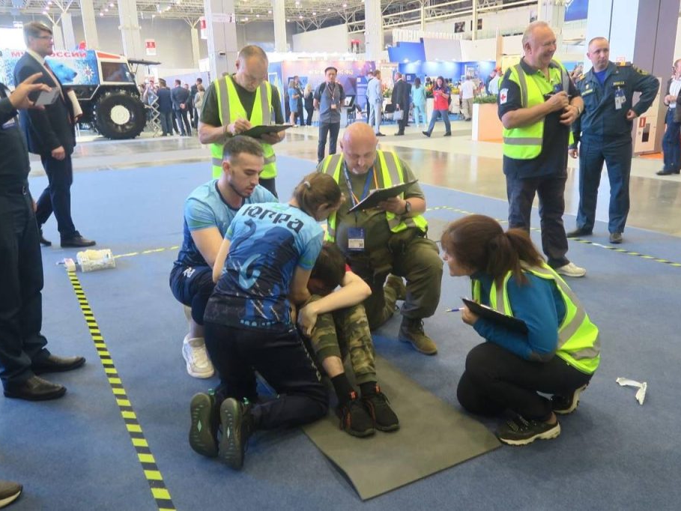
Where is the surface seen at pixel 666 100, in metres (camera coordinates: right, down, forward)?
(4.51, -2.15, 7.82)

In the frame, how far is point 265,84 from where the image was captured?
381 centimetres

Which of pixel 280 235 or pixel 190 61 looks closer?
pixel 280 235

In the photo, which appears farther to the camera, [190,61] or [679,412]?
[190,61]

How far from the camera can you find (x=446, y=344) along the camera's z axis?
3054 millimetres

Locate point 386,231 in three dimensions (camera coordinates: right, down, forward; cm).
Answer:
(24, -13, 300)

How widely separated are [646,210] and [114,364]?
5.27 metres

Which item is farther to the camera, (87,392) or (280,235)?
(87,392)

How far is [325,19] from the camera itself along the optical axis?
39309 millimetres

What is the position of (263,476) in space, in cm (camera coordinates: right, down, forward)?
(-27, 78, 202)

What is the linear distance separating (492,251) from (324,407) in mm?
929

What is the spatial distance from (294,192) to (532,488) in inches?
55.0

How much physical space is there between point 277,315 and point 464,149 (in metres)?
9.94

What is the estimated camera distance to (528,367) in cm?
212

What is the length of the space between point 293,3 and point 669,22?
92.7 feet

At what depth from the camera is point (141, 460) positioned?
2129mm

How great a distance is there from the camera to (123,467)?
2.09 meters

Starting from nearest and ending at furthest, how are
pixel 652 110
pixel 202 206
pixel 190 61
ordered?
pixel 202 206, pixel 652 110, pixel 190 61

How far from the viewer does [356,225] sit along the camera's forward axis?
293cm

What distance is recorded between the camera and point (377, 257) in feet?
9.92

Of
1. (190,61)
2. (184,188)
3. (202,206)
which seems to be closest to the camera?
(202,206)

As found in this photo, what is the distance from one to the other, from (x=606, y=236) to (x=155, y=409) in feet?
13.4

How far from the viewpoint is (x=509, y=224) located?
3893 millimetres
